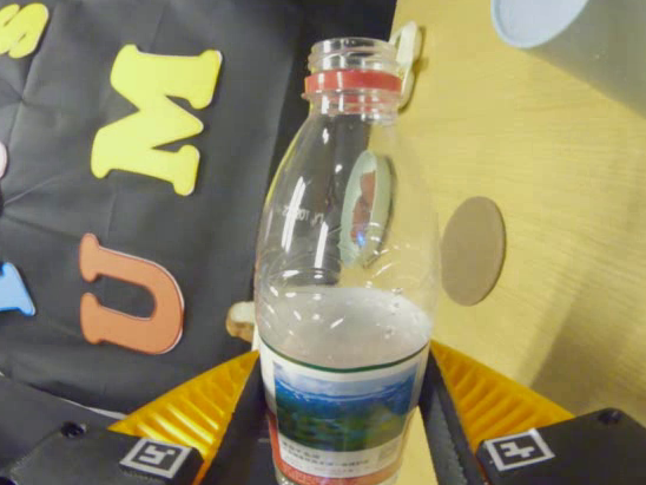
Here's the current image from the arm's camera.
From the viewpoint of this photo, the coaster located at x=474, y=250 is 36.3 centimetres away.
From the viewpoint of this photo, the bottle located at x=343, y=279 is 9.8 centimetres away.
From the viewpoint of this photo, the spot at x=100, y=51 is 69.8 centimetres away.
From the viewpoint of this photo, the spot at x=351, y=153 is 9.7 centimetres away.
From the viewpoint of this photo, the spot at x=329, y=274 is 9.8 centimetres away.
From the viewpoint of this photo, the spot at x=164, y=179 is 77.5 centimetres away.
